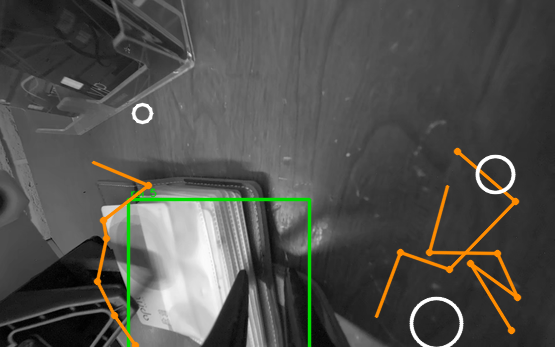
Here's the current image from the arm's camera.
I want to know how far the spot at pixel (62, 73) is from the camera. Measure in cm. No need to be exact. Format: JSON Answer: {"value_cm": 11}
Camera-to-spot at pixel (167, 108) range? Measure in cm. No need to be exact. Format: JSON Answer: {"value_cm": 12}
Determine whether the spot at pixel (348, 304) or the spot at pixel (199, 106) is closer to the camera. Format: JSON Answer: {"value": "spot at pixel (348, 304)"}
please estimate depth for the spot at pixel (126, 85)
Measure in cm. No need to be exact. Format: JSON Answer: {"value_cm": 12}
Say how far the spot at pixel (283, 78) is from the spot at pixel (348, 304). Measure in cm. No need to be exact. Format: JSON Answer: {"value_cm": 9}
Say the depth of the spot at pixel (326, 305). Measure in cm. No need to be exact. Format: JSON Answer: {"value_cm": 8}
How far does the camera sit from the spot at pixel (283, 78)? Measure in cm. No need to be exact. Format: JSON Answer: {"value_cm": 8}
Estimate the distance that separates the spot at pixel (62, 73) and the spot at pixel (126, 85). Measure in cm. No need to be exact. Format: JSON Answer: {"value_cm": 3}
